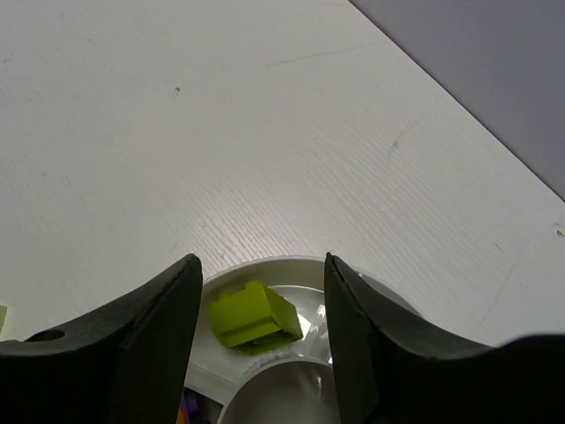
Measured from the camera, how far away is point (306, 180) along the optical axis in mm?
296

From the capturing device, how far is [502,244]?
28.6 centimetres

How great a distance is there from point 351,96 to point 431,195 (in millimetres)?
100

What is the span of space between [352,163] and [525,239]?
0.135m

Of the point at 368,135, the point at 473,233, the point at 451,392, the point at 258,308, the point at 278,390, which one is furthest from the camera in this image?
the point at 368,135

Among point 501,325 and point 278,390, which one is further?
point 501,325

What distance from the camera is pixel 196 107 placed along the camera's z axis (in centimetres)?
31.2

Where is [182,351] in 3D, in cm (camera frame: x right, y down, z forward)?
(-3.0, 4.2, 12.1)

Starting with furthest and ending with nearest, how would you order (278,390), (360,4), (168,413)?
(360,4), (278,390), (168,413)

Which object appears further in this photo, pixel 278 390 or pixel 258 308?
pixel 258 308

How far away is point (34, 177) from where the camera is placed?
28.9 centimetres

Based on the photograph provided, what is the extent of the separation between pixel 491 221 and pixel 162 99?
0.865 feet

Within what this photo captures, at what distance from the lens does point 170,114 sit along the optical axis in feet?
1.016

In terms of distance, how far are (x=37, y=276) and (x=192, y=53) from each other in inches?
8.08

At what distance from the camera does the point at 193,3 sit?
34.6cm

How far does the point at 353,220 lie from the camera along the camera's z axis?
11.32 inches

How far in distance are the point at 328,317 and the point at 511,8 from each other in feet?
0.770

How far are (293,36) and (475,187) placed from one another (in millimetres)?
190

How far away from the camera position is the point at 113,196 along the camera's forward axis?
0.287 metres

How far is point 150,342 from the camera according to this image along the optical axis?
0.091 m

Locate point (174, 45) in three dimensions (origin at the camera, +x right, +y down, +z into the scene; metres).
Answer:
(-0.089, -0.136, 0.331)

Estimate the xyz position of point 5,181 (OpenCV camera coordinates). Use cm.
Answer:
(-20.0, -2.2, 28.7)

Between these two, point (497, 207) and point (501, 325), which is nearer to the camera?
point (501, 325)
